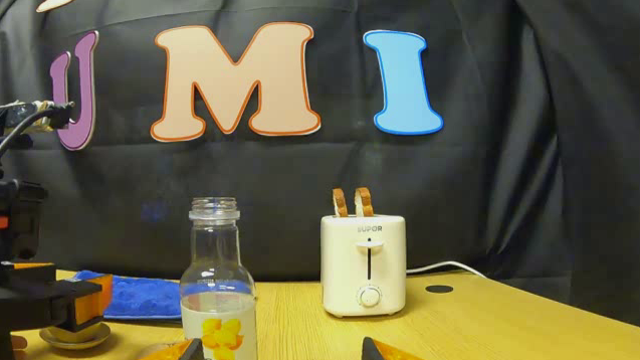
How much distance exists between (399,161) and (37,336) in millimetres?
758

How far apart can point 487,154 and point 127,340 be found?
32.79 inches

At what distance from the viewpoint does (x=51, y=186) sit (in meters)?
0.57

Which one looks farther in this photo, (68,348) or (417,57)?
(417,57)

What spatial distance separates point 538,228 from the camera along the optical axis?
68.4 cm

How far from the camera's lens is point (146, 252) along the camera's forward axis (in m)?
0.64

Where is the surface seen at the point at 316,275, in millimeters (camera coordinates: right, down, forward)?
(-4, 242, 689)

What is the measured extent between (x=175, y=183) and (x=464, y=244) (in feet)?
2.27

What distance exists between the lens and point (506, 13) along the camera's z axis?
0.76 metres

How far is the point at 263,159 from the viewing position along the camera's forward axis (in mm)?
673

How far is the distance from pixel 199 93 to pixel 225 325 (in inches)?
24.26

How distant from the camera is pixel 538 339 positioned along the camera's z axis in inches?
11.18

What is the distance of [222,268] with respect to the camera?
8.72 inches

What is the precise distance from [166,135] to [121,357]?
540 mm

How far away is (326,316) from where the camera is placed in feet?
1.49

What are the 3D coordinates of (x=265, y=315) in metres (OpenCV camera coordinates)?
(-0.083, 0.244, 0.461)

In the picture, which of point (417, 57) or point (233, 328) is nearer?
point (233, 328)

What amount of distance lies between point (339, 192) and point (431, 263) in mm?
336

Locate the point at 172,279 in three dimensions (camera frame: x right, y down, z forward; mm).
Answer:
(-344, 261, 655)

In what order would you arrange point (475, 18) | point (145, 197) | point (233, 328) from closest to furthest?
point (233, 328)
point (145, 197)
point (475, 18)

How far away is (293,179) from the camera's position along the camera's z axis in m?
0.68

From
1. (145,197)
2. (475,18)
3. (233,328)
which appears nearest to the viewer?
(233,328)
